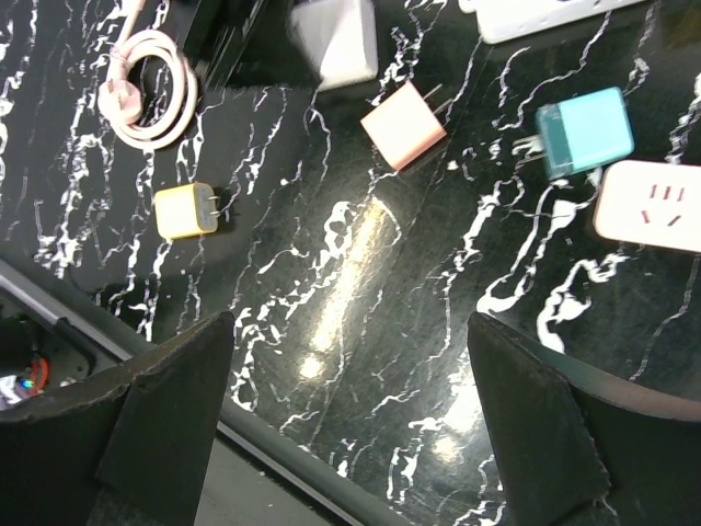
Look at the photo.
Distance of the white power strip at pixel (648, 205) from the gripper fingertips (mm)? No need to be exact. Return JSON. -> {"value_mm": 193}
